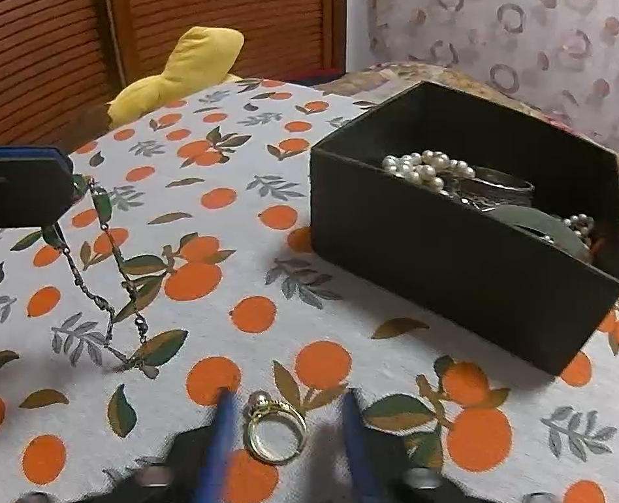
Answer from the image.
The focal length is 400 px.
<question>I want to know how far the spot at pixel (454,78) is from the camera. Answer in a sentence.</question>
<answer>From where the picture was taken, the spot at pixel (454,78) is about 120.6 centimeters away.</answer>
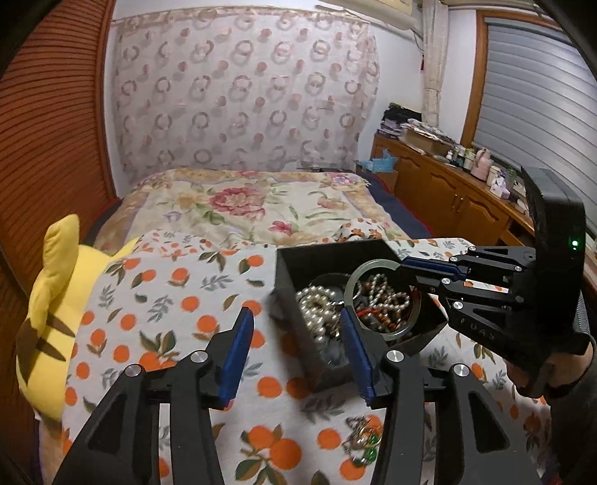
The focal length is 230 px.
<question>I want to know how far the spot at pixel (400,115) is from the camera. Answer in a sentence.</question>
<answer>From where the picture was taken, the spot at pixel (400,115) is about 172.8 centimeters away.</answer>
